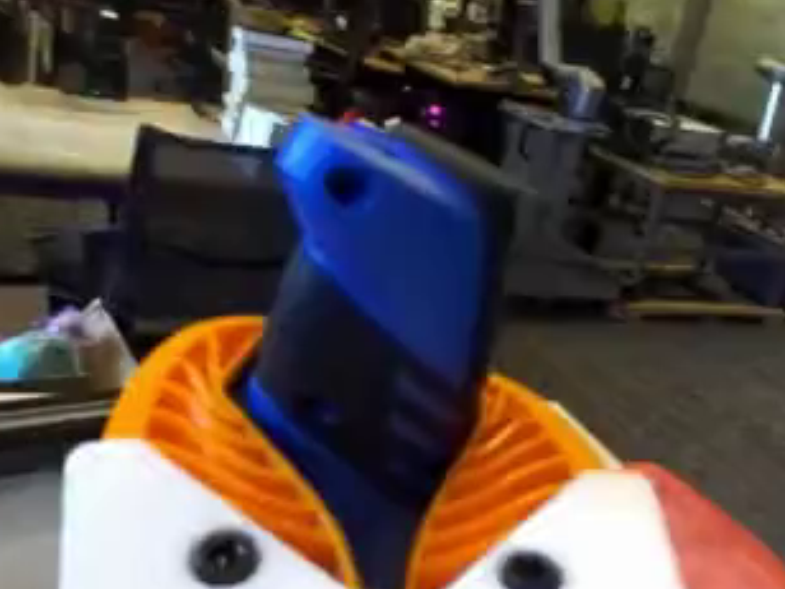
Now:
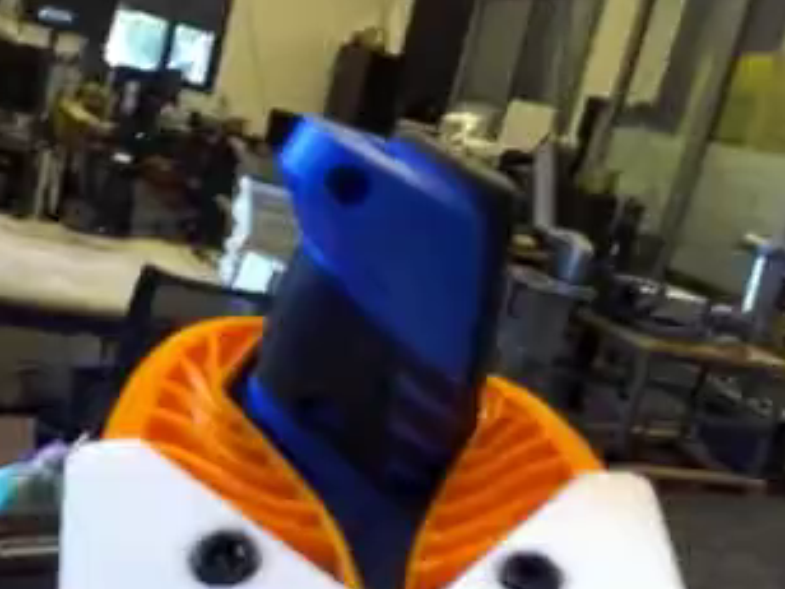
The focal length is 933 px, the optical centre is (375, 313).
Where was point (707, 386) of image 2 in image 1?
[724, 218]
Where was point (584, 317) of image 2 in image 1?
[597, 154]
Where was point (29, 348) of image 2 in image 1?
[38, 218]
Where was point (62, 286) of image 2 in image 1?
[63, 152]
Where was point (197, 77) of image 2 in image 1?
out of view
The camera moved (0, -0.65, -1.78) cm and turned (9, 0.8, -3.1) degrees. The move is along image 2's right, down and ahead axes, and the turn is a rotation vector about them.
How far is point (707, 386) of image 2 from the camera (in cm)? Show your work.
Match in image 1: (724, 218)
Lens distortion: small
Corrected for the turn = (724, 218) rotated by (-9, -0.8, 3.1) degrees = (709, 384)
Disparity in x = 709 − 707 = 2 px, too small to triangulate
Depth ≈ 512.9 cm
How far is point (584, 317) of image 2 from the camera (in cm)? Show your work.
Match in image 1: (597, 154)
Lens distortion: small
Corrected for the turn = (597, 154) rotated by (-9, -0.8, 3.1) degrees = (585, 314)
Disparity in y = 314 − 317 = -3 px, too small to triangulate
Depth ≈ 449.7 cm
